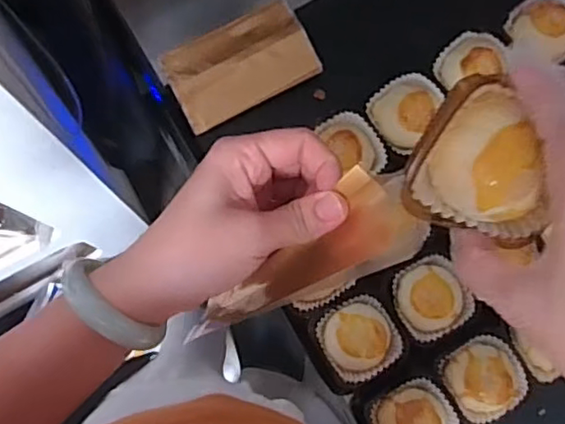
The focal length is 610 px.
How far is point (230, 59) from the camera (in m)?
0.578
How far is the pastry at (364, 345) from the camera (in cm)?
53.6
